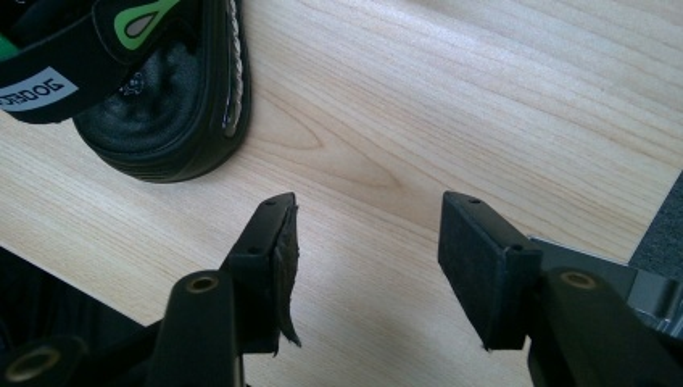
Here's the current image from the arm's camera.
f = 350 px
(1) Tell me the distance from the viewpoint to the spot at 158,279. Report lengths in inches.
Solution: 6.8 inches.
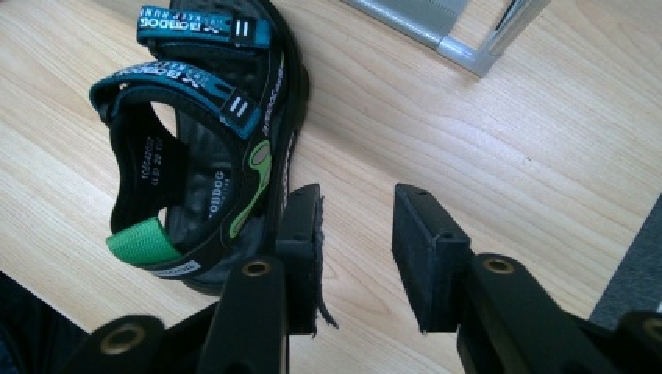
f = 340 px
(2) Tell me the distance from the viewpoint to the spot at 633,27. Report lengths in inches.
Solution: 8.5 inches.
